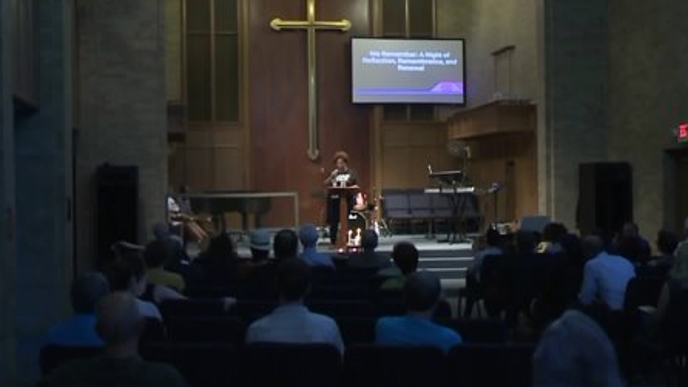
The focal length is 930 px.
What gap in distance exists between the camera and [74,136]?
42.7 feet

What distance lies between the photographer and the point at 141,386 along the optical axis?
9.64 feet

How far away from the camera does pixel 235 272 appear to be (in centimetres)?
708

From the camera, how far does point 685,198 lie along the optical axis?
42.8 ft

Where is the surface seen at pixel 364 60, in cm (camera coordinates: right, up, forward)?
(37, 236, 1656)

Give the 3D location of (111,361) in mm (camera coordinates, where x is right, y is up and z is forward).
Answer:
(-746, -540, 2986)

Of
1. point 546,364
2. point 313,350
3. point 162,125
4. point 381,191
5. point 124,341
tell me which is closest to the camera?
point 546,364

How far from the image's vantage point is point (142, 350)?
3.75 metres

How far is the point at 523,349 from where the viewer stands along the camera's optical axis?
12.3 ft

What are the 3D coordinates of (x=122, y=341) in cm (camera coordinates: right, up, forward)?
(-72, -48, 300)

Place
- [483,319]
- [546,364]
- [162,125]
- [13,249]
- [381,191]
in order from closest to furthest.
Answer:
[546,364]
[483,319]
[13,249]
[162,125]
[381,191]

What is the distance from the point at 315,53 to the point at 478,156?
3.70 meters

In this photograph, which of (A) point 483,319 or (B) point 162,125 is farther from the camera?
(B) point 162,125

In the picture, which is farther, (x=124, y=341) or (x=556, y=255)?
(x=556, y=255)

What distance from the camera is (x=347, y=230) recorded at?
42.7ft

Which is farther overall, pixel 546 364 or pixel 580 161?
pixel 580 161

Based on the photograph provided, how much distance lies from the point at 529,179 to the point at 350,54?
4.09 metres

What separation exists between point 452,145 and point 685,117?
192 inches

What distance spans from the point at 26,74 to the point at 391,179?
967 cm

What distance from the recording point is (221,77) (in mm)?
17684

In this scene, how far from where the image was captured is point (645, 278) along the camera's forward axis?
614cm

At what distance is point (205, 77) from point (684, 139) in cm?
888

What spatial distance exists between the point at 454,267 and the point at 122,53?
5676mm
